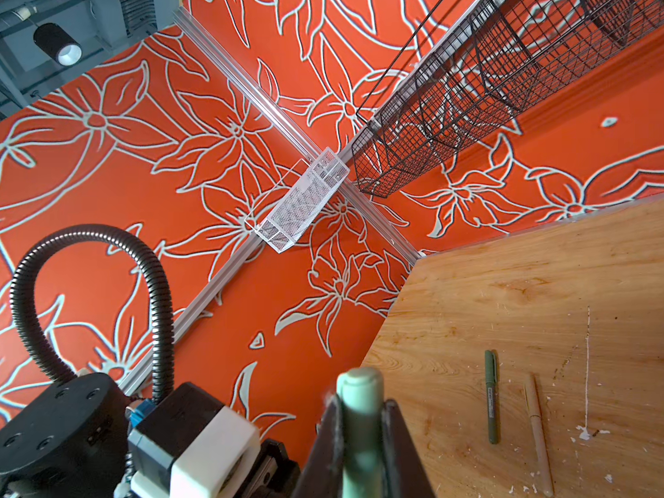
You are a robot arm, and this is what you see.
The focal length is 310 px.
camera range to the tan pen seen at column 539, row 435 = 359mm.
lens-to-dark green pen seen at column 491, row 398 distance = 442mm.
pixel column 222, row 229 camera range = 816mm.
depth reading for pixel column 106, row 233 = 201mm.
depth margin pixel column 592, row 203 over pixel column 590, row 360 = 159mm.
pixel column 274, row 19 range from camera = 688mm.
